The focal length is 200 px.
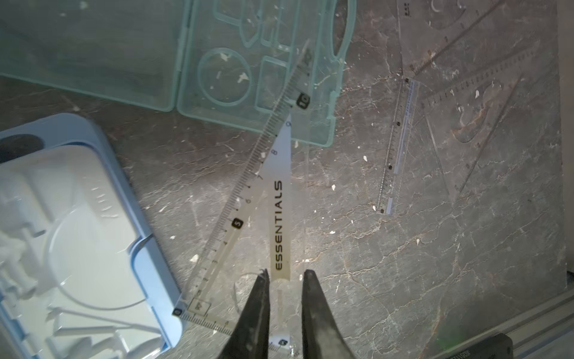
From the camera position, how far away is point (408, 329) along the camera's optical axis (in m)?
0.257

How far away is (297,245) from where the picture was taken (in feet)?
0.709

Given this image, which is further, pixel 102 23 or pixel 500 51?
pixel 500 51

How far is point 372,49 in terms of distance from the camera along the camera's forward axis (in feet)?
0.760

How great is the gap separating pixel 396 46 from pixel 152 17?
0.259m

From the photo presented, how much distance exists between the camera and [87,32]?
163mm

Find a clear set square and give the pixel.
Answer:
[280,217]

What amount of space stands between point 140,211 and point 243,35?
0.591 feet

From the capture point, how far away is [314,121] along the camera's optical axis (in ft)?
0.709

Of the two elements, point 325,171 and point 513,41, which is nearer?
point 325,171

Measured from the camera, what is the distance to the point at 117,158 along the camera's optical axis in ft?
0.565

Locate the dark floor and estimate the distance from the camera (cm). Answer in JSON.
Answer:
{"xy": [372, 280], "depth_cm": 24.2}

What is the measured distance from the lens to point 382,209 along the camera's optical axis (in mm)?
241

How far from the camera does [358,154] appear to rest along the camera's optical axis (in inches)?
9.10

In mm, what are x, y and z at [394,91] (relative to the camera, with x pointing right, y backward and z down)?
(130, -241, -91)

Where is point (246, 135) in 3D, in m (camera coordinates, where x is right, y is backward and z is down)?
(-0.040, -0.199, -0.034)

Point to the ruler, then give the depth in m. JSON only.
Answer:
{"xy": [396, 148], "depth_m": 0.245}

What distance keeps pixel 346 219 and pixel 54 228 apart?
25.4 centimetres

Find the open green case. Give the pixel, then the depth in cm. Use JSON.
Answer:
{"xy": [93, 53], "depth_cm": 16.5}

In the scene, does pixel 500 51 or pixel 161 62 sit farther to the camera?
pixel 500 51

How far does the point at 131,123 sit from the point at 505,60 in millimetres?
477
